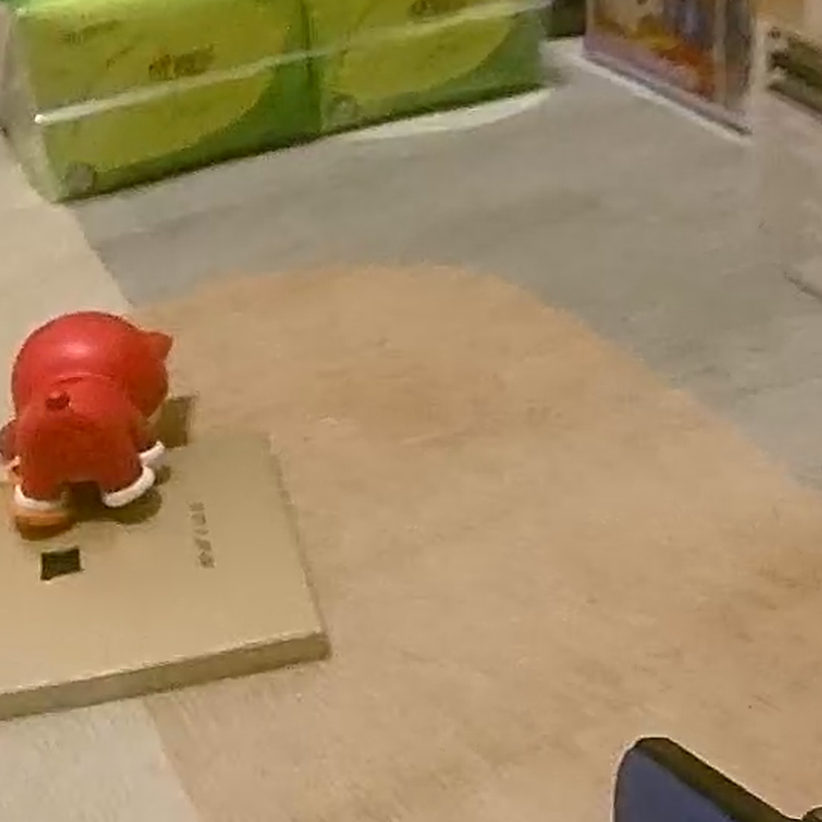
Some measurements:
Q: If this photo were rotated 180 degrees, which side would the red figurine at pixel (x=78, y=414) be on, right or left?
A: Right.
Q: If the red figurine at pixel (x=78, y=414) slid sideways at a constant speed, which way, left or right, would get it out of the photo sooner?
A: Left.
